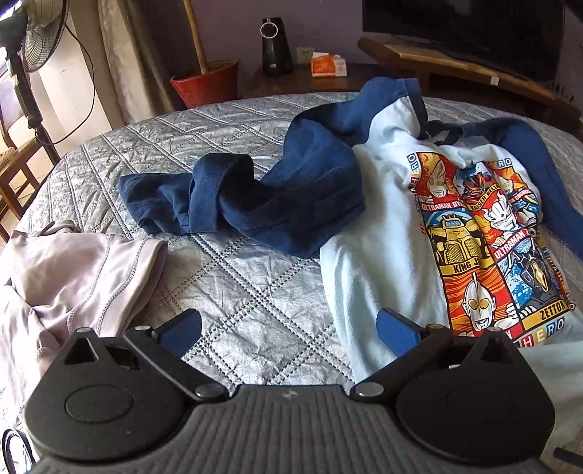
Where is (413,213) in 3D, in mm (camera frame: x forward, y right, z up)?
(189, 94, 26)

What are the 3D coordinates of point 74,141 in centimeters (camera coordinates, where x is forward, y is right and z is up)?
(74.5, -83.3, 41.3)

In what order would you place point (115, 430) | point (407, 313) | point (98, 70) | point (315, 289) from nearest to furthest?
point (115, 430) < point (407, 313) < point (315, 289) < point (98, 70)

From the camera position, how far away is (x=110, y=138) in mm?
384

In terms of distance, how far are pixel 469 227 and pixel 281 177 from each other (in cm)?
16.7

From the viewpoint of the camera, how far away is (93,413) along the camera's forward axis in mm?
40

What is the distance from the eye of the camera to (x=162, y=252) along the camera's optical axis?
0.190 m

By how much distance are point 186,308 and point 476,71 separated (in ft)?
3.310

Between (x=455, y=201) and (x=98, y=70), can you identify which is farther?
(x=98, y=70)

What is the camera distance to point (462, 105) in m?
0.344

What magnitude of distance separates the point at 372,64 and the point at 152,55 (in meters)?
0.842

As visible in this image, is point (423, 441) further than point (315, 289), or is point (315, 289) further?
point (315, 289)

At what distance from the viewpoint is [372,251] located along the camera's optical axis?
6.89 inches

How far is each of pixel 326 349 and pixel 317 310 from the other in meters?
0.025

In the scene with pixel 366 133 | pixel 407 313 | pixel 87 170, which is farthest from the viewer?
pixel 87 170

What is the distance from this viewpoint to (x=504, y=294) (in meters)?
0.144

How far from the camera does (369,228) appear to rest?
7.40 inches

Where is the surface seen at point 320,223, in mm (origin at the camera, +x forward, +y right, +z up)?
(181, 21, 16)

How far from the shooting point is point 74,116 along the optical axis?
670 mm

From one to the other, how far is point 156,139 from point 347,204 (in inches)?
12.02

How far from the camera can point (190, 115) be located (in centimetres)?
37.7

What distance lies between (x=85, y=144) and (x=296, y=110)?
431 mm
